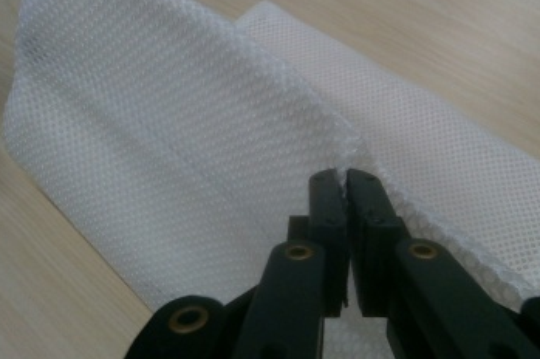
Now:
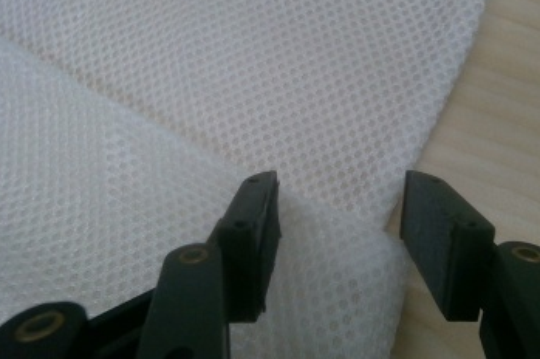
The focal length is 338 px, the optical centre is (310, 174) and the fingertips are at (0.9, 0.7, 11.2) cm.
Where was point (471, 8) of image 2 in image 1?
out of view
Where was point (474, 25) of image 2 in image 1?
out of view
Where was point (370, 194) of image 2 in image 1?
[526, 278]
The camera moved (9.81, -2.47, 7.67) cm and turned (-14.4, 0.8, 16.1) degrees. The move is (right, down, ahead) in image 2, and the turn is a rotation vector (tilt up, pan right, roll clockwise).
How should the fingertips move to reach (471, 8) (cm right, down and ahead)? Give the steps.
Match in image 1: out of view, so can't triangulate
Depth ≈ 13.3 cm
Right of the camera = (x − centre x) × depth / focal length = (471 − 310) × 13.3 / 338 = 6.3 cm
Down from the camera = (y − centre y) × depth / focal length = (8 − 174) × 13.3 / 338 = -6.5 cm
Offset = (right, down, depth) − fingertips = (6.3, -6.5, 13.3) − (0.9, 0.7, 11.2) = (5.4, -7.2, 2.1) cm
Would closing now pinch that exact spot? no
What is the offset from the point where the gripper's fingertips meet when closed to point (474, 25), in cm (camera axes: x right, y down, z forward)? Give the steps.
Match in image 1: out of view, so can't triangulate
Depth ≈ 13.2 cm
Right of the camera = (x − centre x) × depth / focal length = (474 − 310) × 13.2 / 338 = 6.4 cm
Down from the camera = (y − centre y) × depth / focal length = (25 − 174) × 13.2 / 338 = -5.8 cm
Offset = (right, down, depth) − fingertips = (6.4, -5.8, 13.2) − (0.9, 0.7, 11.2) = (5.5, -6.5, 2.0) cm
Would closing now pinch that exact spot? no
